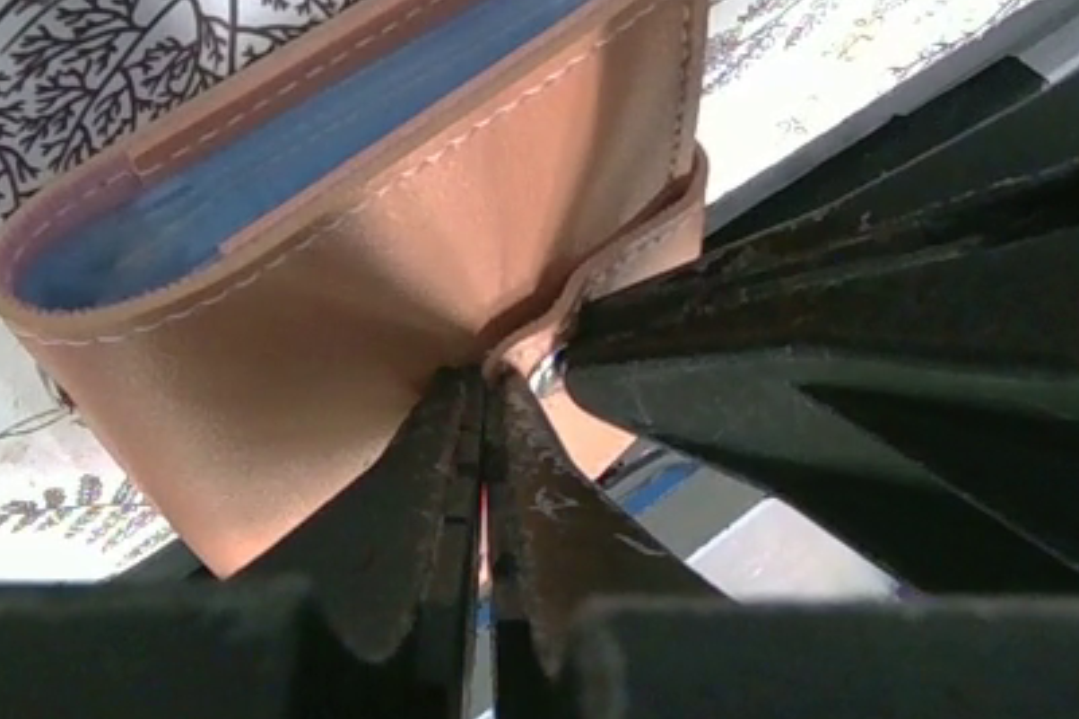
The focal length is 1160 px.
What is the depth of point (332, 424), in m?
0.131
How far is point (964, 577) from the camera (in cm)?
12.8
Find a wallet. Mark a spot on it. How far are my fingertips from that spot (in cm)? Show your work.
Where the fingertips would meet: at (478, 390), depth: about 14.9 cm
Wallet: at (359, 224), depth: about 11.1 cm
Forward = object depth - fingertip depth = 11.1 - 14.9 = -3.8 cm
Right of the fingertips: about -1.1 cm
Down from the fingertips: about -2.1 cm
Distance = sqrt(forward^2 + right^2 + down^2) = sqrt((-3.8)^2 + (-1.1)^2 + (-2.1)^2) = 4.5 cm
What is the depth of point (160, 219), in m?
0.108
